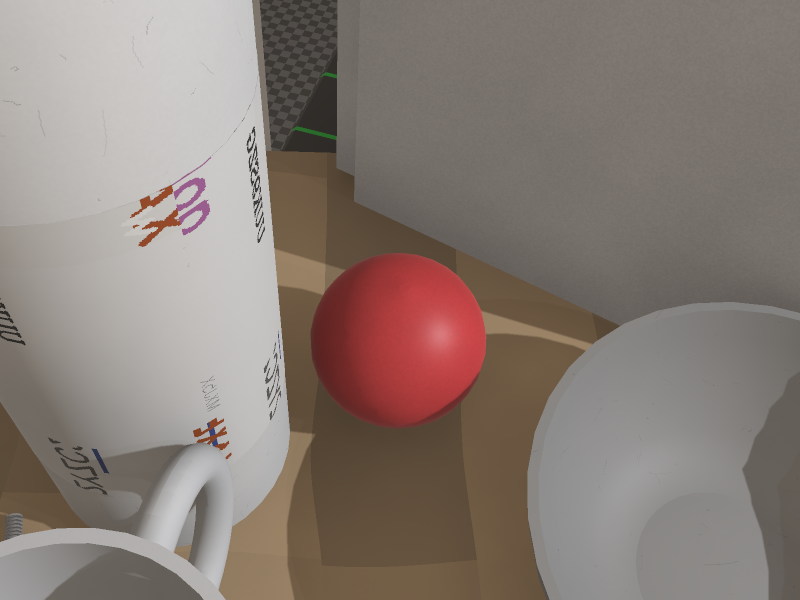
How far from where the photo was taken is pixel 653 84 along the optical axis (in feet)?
0.772

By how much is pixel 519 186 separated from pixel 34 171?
0.192m

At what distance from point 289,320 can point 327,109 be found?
116mm

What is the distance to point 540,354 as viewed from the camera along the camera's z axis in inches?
12.01

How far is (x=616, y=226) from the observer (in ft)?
0.920

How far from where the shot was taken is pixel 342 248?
32.8 centimetres

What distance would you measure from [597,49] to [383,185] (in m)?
0.113

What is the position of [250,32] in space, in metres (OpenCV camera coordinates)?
(-0.026, -0.047, 0.146)

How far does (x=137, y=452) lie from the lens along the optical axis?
20.1 cm

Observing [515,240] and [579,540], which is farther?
[515,240]

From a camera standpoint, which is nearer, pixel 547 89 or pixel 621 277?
pixel 547 89

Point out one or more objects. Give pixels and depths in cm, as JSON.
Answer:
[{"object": "ball", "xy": [398, 340], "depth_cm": 24.2}]

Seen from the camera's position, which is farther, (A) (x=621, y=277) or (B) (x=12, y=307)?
(A) (x=621, y=277)

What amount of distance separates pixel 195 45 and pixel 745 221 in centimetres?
18.6

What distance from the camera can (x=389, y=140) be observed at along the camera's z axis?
1.005 feet

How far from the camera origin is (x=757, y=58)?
8.46 inches

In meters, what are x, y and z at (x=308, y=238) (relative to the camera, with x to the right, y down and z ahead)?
(-0.036, -0.024, 0.330)

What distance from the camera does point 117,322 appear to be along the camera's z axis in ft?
0.523
